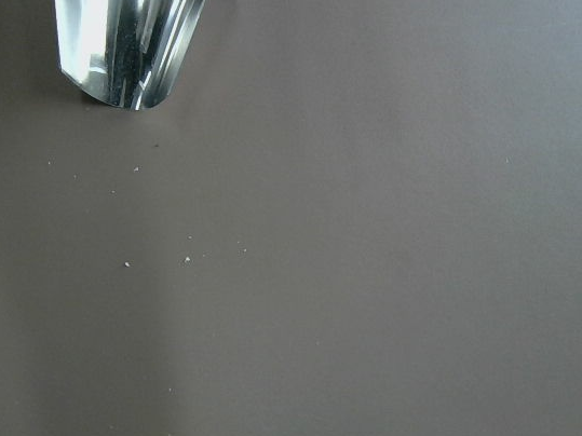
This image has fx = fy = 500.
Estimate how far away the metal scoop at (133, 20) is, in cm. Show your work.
Actual span ~ 8.2 cm
Endpoints: (57, 20), (197, 20)
Span in pixels = 197 - 57 = 140 px
Distance from the camera = focal length * actual span / span in pixels = 500 * 8.2 / 140 = 29.3 cm
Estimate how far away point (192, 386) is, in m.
0.330
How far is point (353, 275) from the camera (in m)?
0.332
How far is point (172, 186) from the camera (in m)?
0.327
